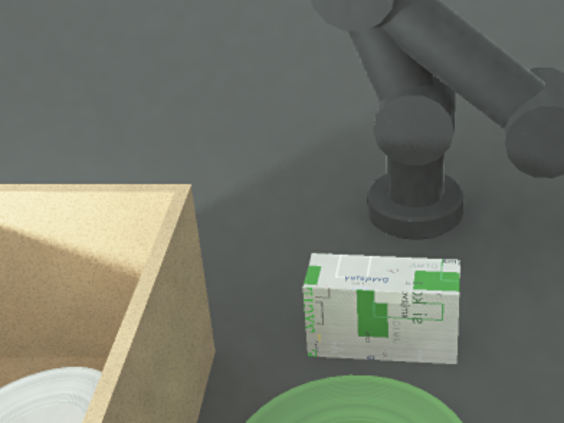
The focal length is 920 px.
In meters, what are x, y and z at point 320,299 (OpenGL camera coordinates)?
(0.041, -0.093, -0.982)

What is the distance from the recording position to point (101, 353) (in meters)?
1.05

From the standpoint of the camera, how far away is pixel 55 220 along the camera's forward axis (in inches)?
37.62

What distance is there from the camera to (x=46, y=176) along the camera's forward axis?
1.40 metres

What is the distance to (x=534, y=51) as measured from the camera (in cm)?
166.1

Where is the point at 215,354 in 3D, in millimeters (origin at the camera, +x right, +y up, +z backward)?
(-73, -158, -1046)

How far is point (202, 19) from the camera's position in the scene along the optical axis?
188.1 cm

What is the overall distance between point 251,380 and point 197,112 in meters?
0.64

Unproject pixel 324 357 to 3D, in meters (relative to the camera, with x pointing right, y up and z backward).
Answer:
(0.048, -0.161, -1.027)

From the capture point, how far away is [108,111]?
1.56m

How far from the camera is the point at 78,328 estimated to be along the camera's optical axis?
1.03 metres

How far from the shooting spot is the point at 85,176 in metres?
1.39

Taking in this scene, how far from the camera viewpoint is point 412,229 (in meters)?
1.18
